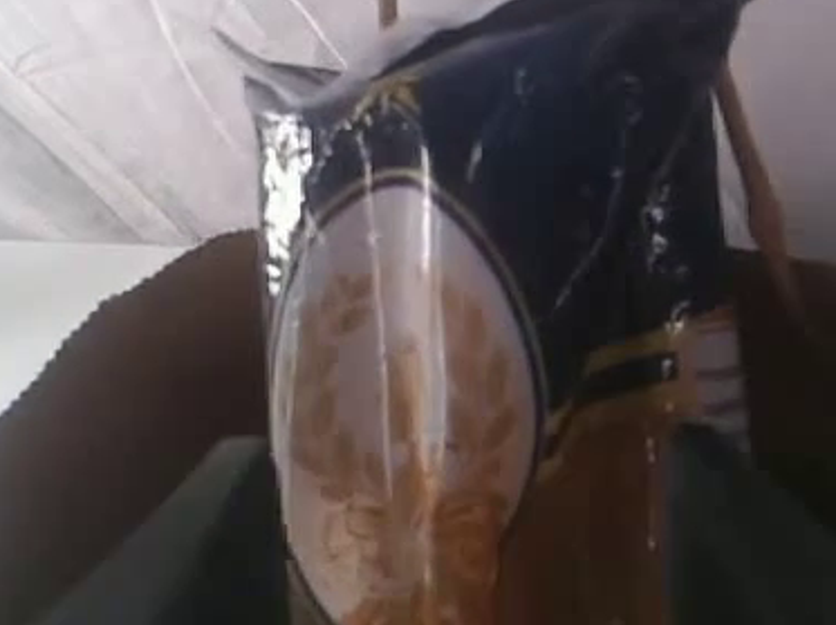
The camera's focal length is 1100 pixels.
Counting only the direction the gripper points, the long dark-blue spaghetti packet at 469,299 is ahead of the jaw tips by 3.2 cm.
